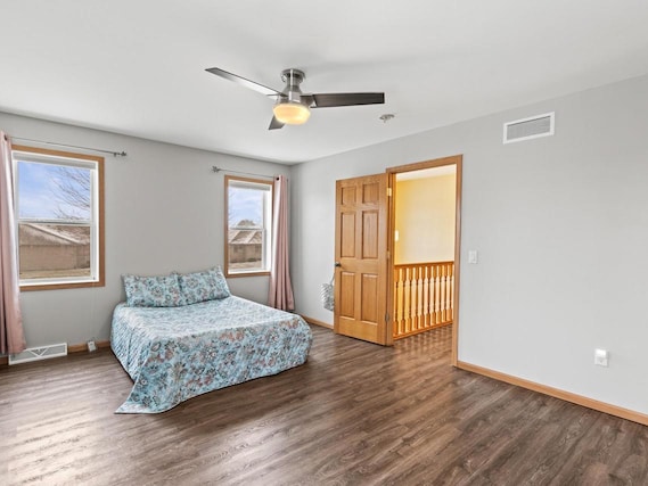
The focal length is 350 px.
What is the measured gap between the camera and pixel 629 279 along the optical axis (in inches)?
103

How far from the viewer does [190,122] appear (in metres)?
3.72

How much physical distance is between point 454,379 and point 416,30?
2.93 meters

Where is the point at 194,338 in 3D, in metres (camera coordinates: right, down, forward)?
(-1.09, 0.80, 2.94)

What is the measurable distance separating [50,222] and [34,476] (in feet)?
9.41

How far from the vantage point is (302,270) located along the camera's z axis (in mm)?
5628

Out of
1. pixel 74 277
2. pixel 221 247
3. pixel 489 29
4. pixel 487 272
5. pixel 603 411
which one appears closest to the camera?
pixel 489 29

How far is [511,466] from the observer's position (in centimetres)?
205

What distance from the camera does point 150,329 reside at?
3.13 metres

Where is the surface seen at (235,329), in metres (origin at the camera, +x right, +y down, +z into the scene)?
(-0.81, 0.79, 3.18)

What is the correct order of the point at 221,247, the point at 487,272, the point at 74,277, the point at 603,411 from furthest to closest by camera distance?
the point at 221,247 > the point at 74,277 > the point at 487,272 > the point at 603,411

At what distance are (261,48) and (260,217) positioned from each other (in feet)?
11.5

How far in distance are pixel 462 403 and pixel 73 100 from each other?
14.1 feet

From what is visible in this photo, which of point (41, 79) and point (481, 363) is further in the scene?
point (481, 363)

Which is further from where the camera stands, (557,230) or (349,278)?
(349,278)

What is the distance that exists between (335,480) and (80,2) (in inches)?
115

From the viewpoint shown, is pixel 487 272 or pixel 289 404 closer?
pixel 289 404

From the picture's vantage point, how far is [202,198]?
4.86 m

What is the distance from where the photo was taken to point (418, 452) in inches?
85.0

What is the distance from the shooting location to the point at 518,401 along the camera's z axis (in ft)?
9.43

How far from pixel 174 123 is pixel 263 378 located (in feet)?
9.17

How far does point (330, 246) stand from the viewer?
16.9ft

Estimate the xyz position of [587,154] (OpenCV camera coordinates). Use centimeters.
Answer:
(213, -72, 281)
